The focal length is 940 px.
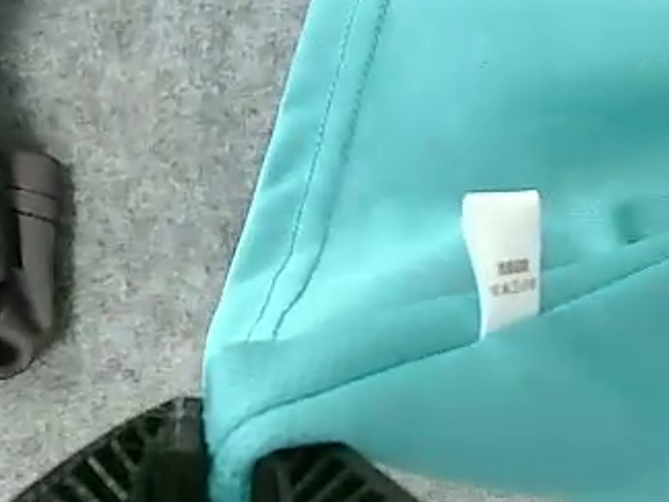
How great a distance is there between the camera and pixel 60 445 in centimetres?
26.4

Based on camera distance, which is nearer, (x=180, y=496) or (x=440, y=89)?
(x=180, y=496)

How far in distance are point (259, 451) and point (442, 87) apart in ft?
0.402

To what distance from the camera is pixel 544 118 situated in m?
0.215

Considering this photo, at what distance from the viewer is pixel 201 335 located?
0.256 meters

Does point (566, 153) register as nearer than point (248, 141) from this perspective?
Yes

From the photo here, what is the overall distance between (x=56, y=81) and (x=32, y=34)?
1.6 cm

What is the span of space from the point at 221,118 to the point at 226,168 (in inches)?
0.54

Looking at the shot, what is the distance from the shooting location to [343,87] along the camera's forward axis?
0.224 m

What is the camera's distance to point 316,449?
12.2 cm

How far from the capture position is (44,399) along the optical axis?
0.265 metres

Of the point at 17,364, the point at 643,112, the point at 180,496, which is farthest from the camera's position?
the point at 17,364

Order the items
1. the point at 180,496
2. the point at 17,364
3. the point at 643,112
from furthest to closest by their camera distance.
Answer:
the point at 17,364, the point at 643,112, the point at 180,496

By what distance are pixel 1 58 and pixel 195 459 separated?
0.615ft

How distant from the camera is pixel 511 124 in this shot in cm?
21.6

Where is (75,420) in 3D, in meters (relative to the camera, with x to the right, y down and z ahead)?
(-0.074, 0.049, 0.263)

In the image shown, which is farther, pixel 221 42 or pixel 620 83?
pixel 221 42

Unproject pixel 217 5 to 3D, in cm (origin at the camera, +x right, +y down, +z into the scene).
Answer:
(-3.2, -6.7, 25.5)

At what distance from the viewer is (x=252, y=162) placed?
0.832 ft

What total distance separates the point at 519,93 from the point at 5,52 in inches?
5.80

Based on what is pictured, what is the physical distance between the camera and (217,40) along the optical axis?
0.255m

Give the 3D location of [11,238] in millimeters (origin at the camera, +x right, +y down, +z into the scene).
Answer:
(-90, -3, 254)
